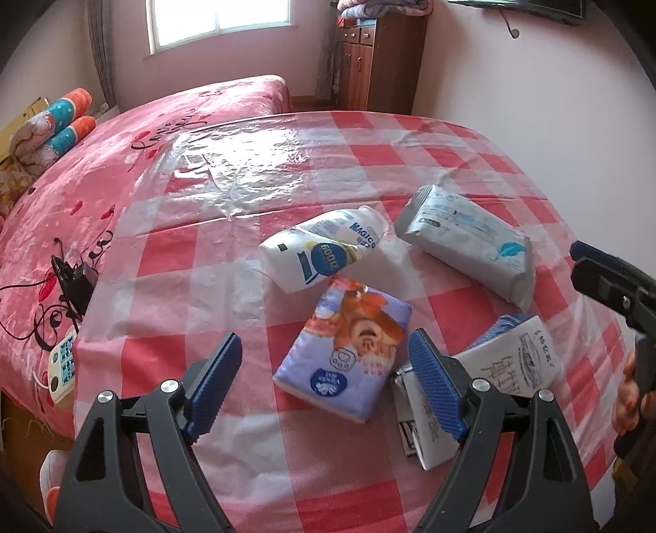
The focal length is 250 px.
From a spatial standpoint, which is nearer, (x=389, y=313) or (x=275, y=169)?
(x=389, y=313)

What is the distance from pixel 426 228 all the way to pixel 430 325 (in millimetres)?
78

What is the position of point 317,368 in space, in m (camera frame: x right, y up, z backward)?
(-0.003, -0.050, -0.117)

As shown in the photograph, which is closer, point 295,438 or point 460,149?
point 295,438

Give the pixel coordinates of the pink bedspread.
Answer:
(102, 163)

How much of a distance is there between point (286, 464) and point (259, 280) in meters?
0.125

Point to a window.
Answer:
[217,20]

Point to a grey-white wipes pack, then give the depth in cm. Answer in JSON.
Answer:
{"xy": [468, 242], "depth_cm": 17.7}

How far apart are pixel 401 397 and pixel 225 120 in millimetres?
760

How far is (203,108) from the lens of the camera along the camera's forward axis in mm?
740

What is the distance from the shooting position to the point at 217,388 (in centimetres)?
8.4

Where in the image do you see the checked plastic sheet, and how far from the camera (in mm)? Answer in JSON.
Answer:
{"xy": [254, 471], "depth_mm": 102}

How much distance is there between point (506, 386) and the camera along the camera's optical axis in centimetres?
10.2

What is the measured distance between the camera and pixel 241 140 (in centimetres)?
30.4

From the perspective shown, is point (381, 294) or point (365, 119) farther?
point (365, 119)

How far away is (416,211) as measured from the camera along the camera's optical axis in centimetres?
20.6

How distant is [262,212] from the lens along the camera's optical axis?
21.8 cm

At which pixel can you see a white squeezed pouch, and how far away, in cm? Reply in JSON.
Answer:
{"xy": [323, 250], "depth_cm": 15.2}

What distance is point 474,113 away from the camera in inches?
31.70

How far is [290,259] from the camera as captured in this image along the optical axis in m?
0.147

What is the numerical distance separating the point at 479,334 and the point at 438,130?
0.368m

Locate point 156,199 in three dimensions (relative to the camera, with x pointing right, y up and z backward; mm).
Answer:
(-190, 77, -231)

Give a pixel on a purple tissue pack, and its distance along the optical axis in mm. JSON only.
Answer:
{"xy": [349, 349], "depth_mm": 123}
